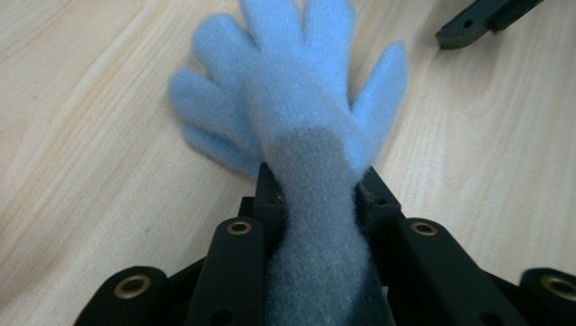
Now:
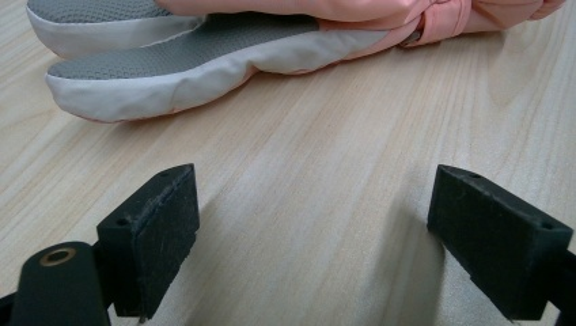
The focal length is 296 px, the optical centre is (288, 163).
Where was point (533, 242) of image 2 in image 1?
on the gripper
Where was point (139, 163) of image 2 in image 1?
[63, 283]
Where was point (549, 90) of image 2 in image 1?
[501, 164]
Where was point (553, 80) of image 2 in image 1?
[507, 151]
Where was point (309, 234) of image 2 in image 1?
out of view
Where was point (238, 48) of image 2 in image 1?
moved
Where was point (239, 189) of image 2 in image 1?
hidden
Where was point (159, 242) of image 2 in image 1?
on the gripper
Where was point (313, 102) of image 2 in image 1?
hidden
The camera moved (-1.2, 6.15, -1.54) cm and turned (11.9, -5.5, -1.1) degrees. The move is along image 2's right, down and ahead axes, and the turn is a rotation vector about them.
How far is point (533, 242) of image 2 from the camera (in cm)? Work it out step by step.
Match in image 1: it moves with the camera, so can't triangulate
Estimated depth ≈ 5.9 cm
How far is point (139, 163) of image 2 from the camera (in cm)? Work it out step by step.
Match in image 1: (63, 283)
Lens distortion: small
With the camera's turn undone = (63, 283) rotated by (-11.9, 5.5, 1.1) degrees = (81, 346)
Disparity in y = 346 - 163 = 183 px
Pixels from centre = 346 - 163 = 183 px
Depth = (focal length * move down - pixels from centre * move ahead) / disparity = (296 * 6.15 - 183 * (-1.54)) / 183 = (1820.4 - (-281.82)) / 183 = 2102.22 / 183 = 11.5 cm
